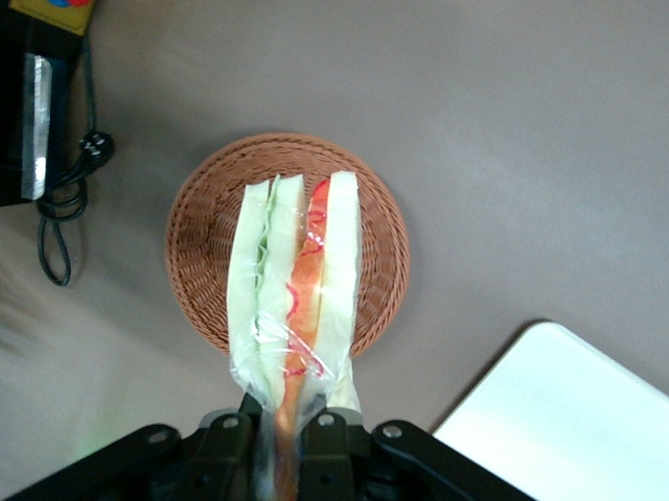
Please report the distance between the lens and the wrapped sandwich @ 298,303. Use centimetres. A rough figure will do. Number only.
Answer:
14
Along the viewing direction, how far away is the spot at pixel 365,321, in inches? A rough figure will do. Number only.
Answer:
20
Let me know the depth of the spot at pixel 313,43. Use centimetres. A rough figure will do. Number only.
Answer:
47
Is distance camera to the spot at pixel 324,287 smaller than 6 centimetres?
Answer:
nope
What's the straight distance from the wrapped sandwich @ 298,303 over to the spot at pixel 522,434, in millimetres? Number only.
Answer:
552
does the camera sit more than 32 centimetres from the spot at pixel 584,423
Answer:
yep
